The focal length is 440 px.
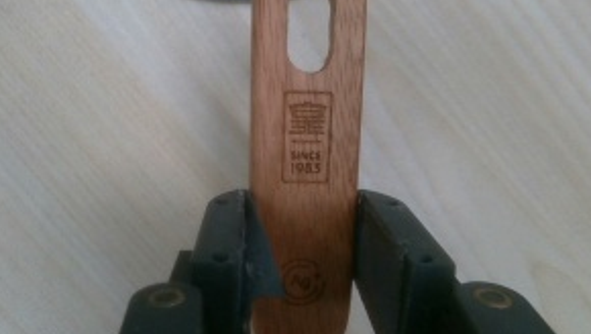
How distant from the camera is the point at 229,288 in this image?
0.071 metres

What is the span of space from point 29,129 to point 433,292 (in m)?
0.121

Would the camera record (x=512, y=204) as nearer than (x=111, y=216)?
No

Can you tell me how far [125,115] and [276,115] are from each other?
67mm

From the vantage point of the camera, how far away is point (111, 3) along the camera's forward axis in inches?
5.36

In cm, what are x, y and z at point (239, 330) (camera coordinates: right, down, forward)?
(-0.9, 2.8, 7.3)

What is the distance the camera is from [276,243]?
9.1 centimetres

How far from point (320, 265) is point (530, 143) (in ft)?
0.347

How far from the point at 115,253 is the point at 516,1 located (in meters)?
0.159

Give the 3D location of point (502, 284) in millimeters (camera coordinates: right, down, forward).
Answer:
(71, 40, 155)

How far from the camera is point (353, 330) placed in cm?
14.3

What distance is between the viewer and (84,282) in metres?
0.129

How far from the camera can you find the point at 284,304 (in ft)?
0.299

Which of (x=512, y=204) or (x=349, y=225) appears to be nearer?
(x=349, y=225)

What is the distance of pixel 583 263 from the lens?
162mm

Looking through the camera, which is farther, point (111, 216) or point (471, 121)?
point (471, 121)

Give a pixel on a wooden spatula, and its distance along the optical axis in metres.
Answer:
(308, 155), 0.090 metres

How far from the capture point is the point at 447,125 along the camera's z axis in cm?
15.5
